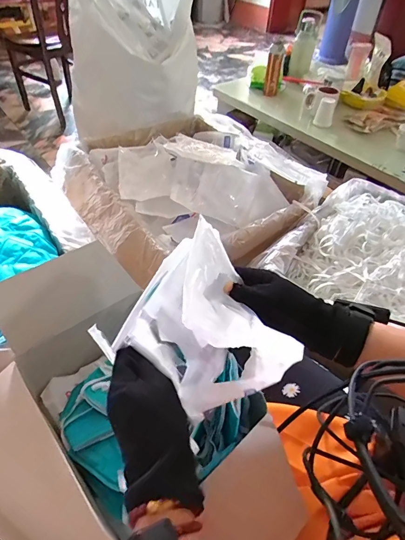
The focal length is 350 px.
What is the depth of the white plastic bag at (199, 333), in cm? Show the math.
Opposite edges: (163, 262), (281, 379)
Physical size ≈ 16.9 cm
Size in the image = √((281 − 163)² + (379 − 262)²) = 166 px
Depth = focal length × physical size ÷ size in the image = 350 × 16.9 ÷ 166 = 35.6 cm
